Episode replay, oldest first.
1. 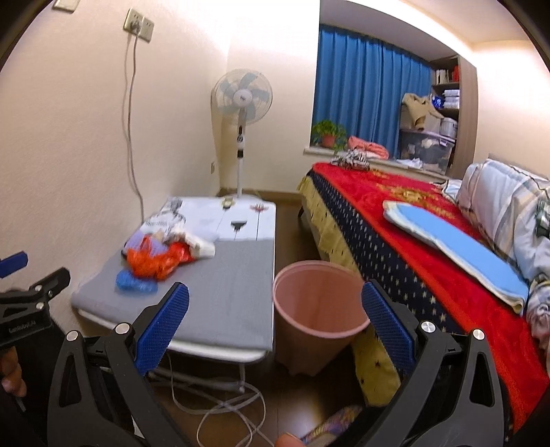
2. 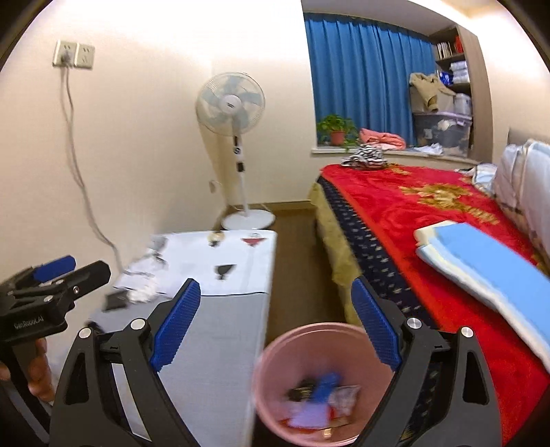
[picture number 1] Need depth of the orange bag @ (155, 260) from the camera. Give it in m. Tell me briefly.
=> Maybe 0.432 m.
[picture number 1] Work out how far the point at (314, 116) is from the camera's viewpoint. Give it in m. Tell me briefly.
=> Maybe 2.184 m.
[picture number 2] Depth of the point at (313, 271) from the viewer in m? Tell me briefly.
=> I'd estimate 1.088 m.
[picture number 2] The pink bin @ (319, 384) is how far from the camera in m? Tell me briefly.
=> About 0.386 m from the camera.
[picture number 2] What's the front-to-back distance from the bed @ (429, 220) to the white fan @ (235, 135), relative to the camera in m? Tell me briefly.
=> 0.916 m farther.
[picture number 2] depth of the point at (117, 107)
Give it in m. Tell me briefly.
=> The point at (117, 107) sits about 0.479 m away.
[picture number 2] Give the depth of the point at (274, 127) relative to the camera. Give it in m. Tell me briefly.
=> It's 1.504 m away.
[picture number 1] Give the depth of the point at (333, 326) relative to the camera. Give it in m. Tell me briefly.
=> Roughly 0.576 m.
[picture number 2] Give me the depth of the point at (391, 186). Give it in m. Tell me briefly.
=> Roughly 0.676 m.
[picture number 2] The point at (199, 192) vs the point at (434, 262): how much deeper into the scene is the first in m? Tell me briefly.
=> Depth difference is 0.979 m.
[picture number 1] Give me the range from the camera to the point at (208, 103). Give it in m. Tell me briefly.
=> That's 1.212 m.
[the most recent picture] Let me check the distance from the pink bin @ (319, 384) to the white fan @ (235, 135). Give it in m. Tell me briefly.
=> It comes to 1.413 m.
